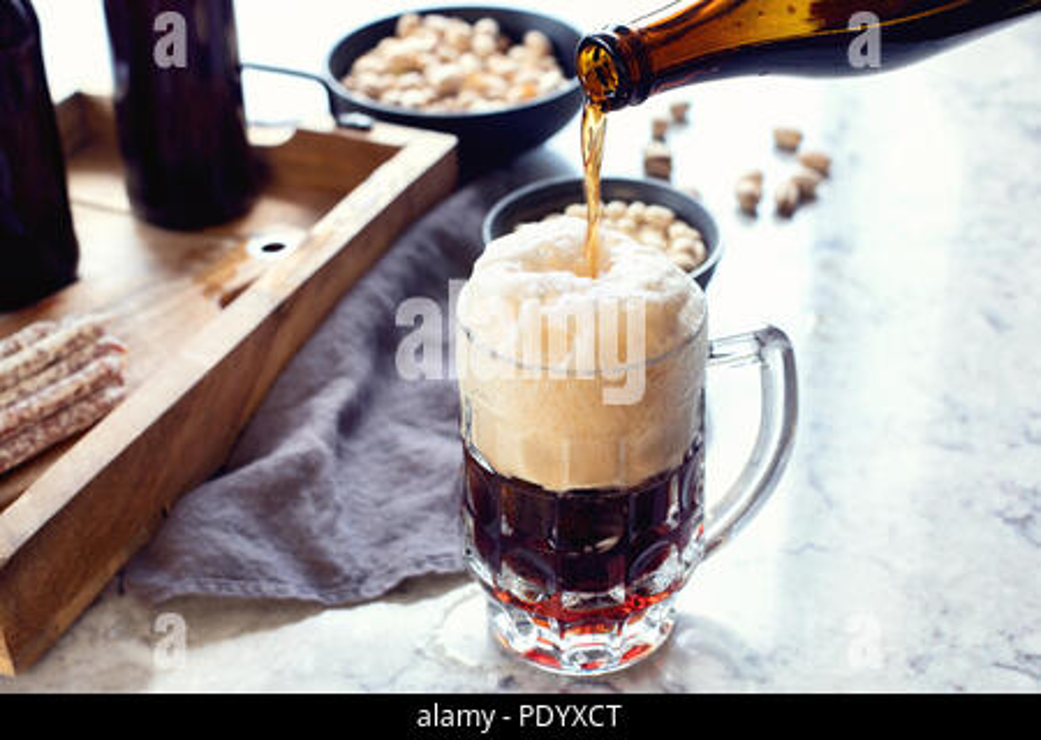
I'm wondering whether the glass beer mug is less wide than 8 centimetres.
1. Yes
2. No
2. No
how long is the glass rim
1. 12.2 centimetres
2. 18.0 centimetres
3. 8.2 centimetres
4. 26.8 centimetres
3. 8.2 centimetres
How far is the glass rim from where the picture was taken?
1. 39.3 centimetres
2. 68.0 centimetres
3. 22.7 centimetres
2. 68.0 centimetres
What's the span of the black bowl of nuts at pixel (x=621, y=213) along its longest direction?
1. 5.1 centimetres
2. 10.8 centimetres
2. 10.8 centimetres
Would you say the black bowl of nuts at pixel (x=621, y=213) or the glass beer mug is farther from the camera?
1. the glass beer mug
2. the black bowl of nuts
2. the black bowl of nuts
